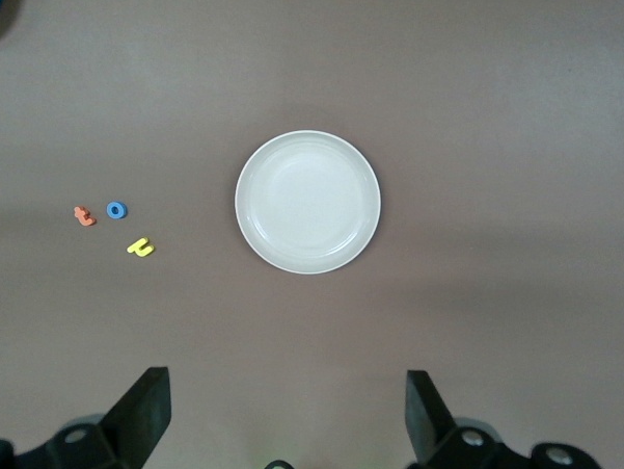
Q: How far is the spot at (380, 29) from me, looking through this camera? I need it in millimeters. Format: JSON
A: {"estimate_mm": 516}
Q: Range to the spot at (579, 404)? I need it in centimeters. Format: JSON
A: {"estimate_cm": 62.8}
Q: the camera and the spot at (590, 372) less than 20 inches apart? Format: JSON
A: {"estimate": false}
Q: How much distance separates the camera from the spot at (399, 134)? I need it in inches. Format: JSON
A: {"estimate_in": 21.5}
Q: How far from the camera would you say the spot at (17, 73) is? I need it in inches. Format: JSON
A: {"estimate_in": 21.6}
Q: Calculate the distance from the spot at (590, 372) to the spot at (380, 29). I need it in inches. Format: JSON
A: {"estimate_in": 23.7}
